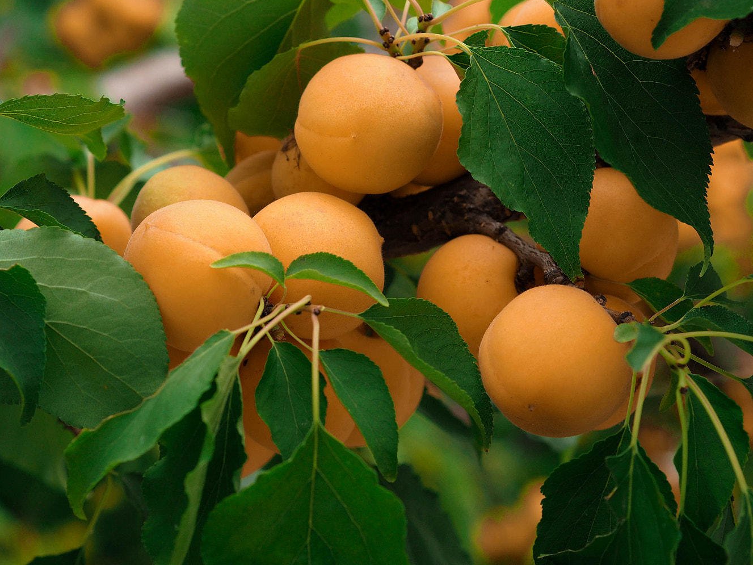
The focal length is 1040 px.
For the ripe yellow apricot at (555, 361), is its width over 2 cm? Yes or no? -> yes
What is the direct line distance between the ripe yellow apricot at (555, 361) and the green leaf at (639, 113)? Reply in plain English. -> Best guess: 6.9 cm.
